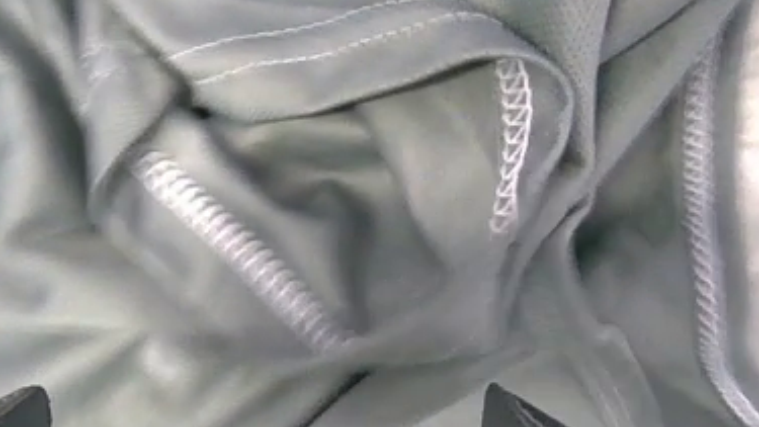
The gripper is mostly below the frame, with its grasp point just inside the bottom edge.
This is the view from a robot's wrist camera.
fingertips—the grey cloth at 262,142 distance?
About 7.4 cm
